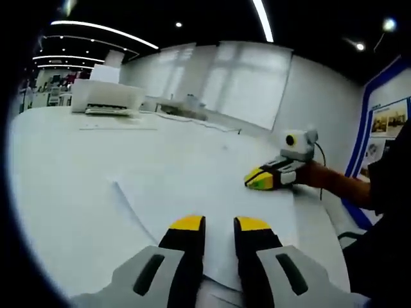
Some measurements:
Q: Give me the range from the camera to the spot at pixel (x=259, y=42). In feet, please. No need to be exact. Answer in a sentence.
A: From the look of it, the spot at pixel (x=259, y=42) is 7 ft from the camera.
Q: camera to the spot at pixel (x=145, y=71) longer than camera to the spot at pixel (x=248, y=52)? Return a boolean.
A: true
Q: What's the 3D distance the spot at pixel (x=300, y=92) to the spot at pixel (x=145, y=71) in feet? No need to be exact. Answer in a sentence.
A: The actual distance between the spot at pixel (x=300, y=92) and the spot at pixel (x=145, y=71) is close to 15 ft.
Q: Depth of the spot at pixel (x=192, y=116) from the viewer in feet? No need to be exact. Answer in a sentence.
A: The depth of the spot at pixel (x=192, y=116) is 8 ft.
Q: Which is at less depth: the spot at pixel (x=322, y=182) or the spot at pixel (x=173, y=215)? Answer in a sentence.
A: Comparing the spot at pixel (x=322, y=182) and the spot at pixel (x=173, y=215), the smaller distance from the camera belongs to the spot at pixel (x=173, y=215).
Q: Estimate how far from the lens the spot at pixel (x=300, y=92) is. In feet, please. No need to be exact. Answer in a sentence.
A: From where the picture was taken, the spot at pixel (x=300, y=92) is about 6 ft away.
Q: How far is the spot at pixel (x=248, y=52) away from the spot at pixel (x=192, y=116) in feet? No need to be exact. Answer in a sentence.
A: The segment joining the spot at pixel (x=248, y=52) and the spot at pixel (x=192, y=116) has a length of 6 ft.
